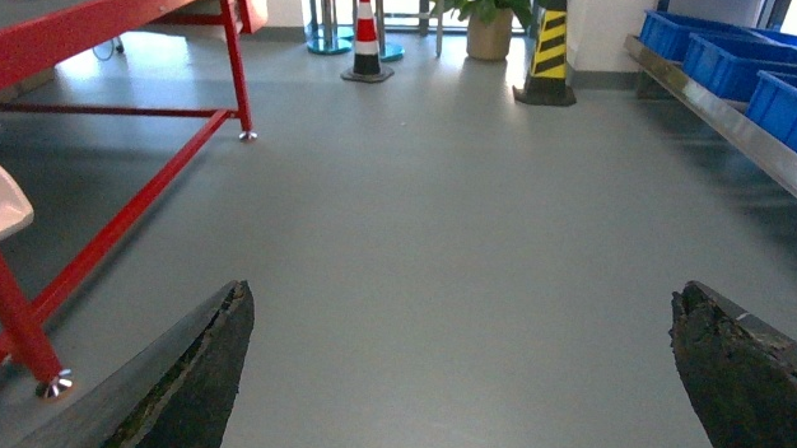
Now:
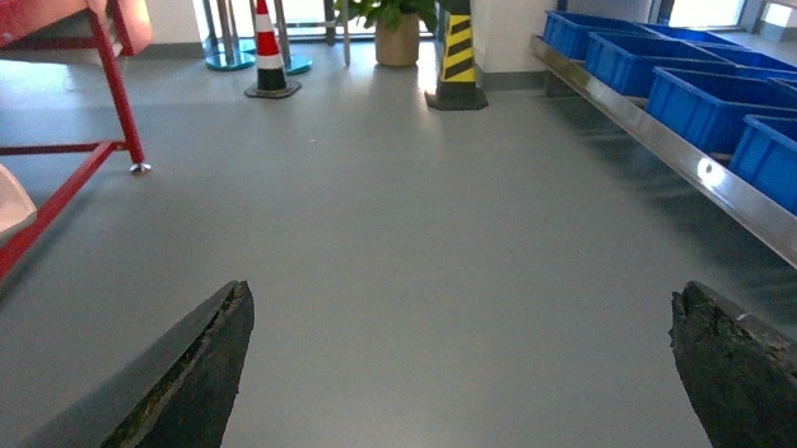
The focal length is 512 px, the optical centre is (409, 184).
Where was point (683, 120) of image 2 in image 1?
[785, 125]
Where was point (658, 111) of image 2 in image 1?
[759, 116]
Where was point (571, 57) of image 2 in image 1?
[668, 58]
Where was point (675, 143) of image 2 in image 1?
[775, 149]
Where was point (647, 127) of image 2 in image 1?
[746, 132]
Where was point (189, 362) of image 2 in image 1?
on the gripper
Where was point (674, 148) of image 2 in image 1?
[773, 154]
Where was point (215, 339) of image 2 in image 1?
on the gripper
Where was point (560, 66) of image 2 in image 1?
[656, 67]
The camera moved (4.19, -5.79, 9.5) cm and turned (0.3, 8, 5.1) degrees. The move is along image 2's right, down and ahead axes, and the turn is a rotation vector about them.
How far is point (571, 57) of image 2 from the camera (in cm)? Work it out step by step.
Match in image 1: (668, 58)
Lens distortion: small
Without the rotation = (668, 58) rotated by (-0.3, -8, -5.1) degrees = (572, 50)
Parallax in y = 50 − 57 = -7 px, too small to triangulate
Depth by eye ≈ 230.4 cm
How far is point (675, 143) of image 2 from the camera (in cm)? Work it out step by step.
Match in image 1: (775, 149)
Lens distortion: small
Without the rotation = (775, 149) rotated by (-0.3, -8, -5.1) degrees = (672, 128)
Parallax in y = 128 − 143 = -15 px
Pixels from centre = 128 − 184 = -56 px
Depth = (focal length × move down − pixels from centre × move ahead) ÷ parallax = (512 × (-5.79) − (-56) × 9.5) ÷ (-15) = (-2964.48 − (-532)) ÷ (-15) = -2432.48 ÷ (-15) = 162.2 cm
